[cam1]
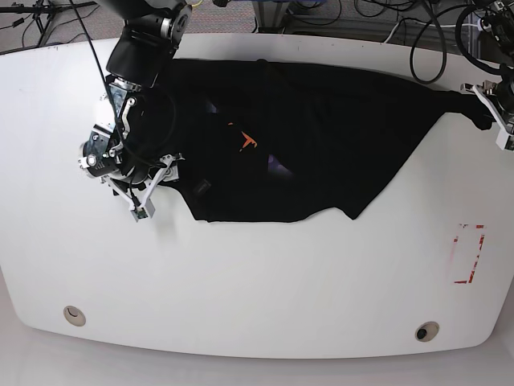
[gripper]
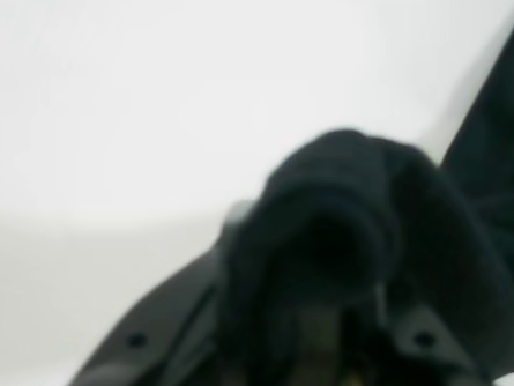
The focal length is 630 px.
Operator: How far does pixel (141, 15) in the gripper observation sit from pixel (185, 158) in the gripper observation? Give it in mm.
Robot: About 45 mm, straight-line.
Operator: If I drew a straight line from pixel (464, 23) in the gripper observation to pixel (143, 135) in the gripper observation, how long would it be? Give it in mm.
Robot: The distance is about 101 mm.
